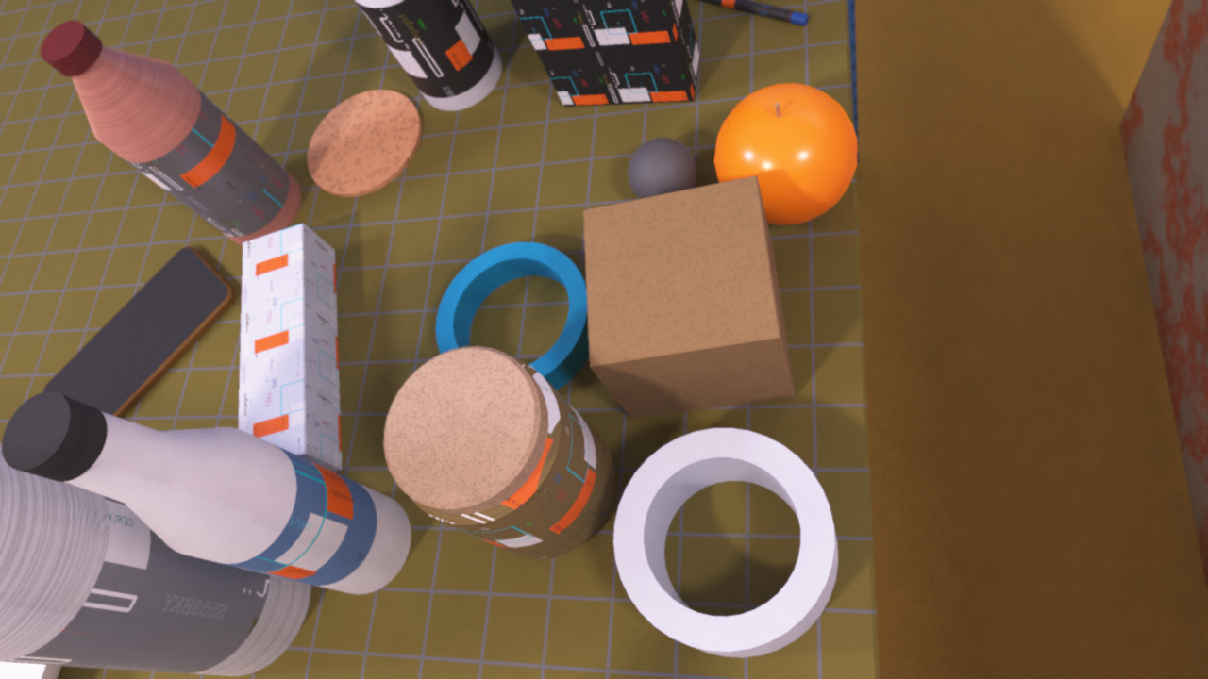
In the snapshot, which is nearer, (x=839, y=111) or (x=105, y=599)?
(x=105, y=599)

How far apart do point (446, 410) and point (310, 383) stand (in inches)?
6.95

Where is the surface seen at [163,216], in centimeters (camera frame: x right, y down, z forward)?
(-34.9, -9.8, 67.7)

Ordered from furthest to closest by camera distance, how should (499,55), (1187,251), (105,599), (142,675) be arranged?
(1187,251), (499,55), (142,675), (105,599)

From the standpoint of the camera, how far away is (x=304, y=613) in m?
0.505

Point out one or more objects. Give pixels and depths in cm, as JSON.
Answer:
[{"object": "box", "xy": [686, 301], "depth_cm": 42.1}]

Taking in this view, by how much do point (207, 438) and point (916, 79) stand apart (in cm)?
116.5

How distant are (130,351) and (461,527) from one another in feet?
1.191

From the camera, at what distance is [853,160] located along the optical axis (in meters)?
0.475

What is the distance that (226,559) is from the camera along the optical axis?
0.393 m

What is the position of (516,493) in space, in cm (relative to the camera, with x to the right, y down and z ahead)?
(-3.9, 7.0, 38.5)

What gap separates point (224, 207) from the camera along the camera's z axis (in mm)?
592

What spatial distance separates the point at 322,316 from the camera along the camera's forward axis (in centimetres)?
56.8

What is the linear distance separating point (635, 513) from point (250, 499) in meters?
0.180

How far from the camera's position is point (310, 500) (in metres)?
0.416

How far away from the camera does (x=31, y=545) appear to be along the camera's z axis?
1.120 feet

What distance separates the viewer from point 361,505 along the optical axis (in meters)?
0.462

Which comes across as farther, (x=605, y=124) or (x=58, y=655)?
(x=605, y=124)
